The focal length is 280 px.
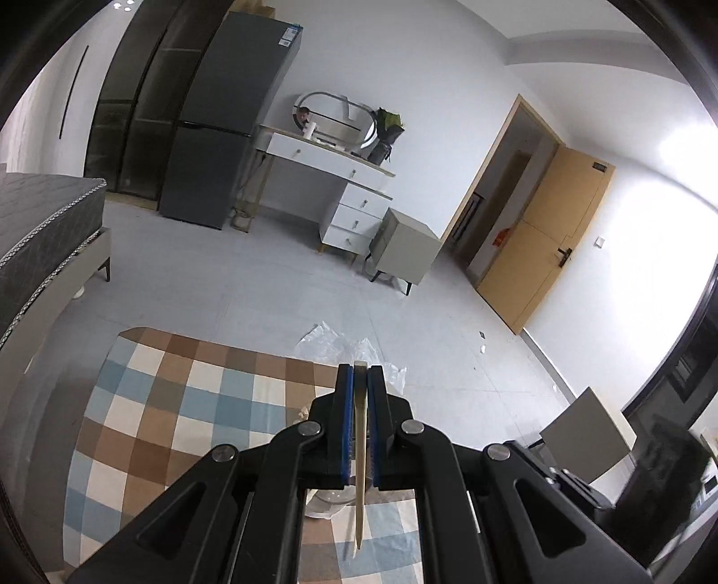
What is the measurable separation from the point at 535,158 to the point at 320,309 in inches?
124.39

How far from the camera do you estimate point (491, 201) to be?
11.981 feet

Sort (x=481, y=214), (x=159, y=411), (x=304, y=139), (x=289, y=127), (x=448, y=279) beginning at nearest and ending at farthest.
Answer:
(x=159, y=411), (x=304, y=139), (x=289, y=127), (x=448, y=279), (x=481, y=214)

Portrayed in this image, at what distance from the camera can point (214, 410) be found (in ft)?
1.294

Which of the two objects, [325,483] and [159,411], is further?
[159,411]

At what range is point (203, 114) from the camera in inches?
43.20

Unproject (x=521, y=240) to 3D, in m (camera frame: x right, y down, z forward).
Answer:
(1.732, -0.701, 2.507)

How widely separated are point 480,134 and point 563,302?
171.9cm

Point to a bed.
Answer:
[41,225]

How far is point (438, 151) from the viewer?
196.3cm

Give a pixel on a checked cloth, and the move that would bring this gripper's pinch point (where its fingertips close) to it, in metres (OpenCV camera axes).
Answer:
(180, 404), offset (-0.293, 0.127, 0.236)

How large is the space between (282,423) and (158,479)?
0.790 ft

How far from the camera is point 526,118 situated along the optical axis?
2.304 m

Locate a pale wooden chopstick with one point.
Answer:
[359,503]

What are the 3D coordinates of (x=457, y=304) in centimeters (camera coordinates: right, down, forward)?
(88.4, -1.8, 234.6)

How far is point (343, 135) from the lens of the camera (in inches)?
70.13

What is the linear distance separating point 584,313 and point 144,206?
362.6 centimetres

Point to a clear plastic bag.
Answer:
[332,346]

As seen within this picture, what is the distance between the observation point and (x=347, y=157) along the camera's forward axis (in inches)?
60.20

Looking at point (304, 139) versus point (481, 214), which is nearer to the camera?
point (304, 139)

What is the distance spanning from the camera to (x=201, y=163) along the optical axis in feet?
4.213
